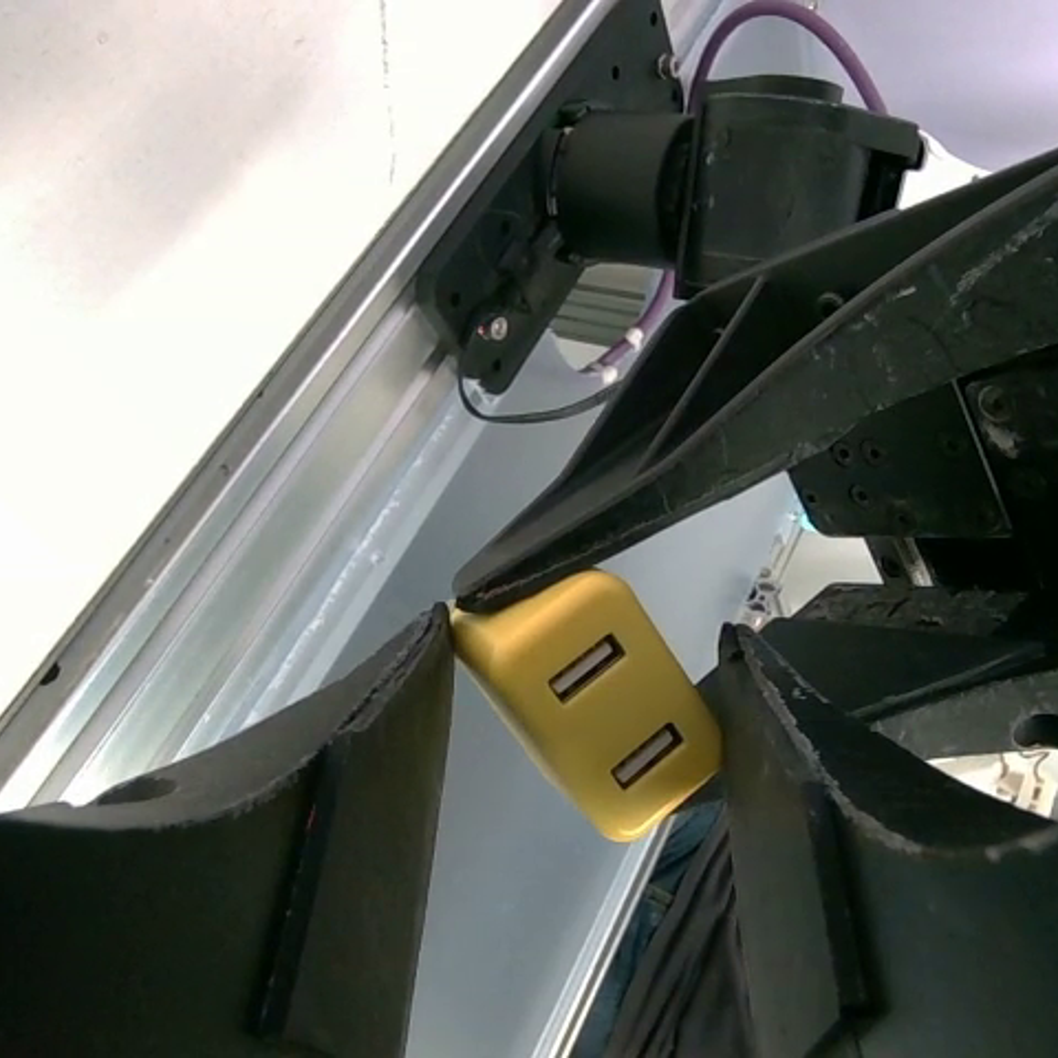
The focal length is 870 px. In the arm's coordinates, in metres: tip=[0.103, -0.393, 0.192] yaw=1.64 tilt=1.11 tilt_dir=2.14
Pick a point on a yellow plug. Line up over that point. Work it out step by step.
Yellow plug: pixel (578, 673)
Going straight down, the gripper lands at: (28, 455)
Error right in the image ≈ -0.014 m, after correcting for the viewing angle (in raw pixels, the point is right of the landing spot)
Error up in the image ≈ 0.003 m
Image right, in the arm's axes = (cos(yaw), sin(yaw)) = (cos(1.64), sin(1.64)) = (-0.069, 0.998)
Image up, in the arm's axes = (-sin(yaw), cos(yaw)) = (-0.998, -0.069)
Move = error right · image right + error up · image up = -0.014 · (-0.069, 0.998) + 0.003 · (-0.998, -0.069) = (-0.002, -0.014) m
New position = tip + move = (0.103, -0.393) + (-0.002, -0.014) = (0.101, -0.407) m
Length of the move = √((-0.002)² + (-0.014)²) = 0.014 m
Lined up already (within 0.02 m)? 0.014 < 0.02, so yes
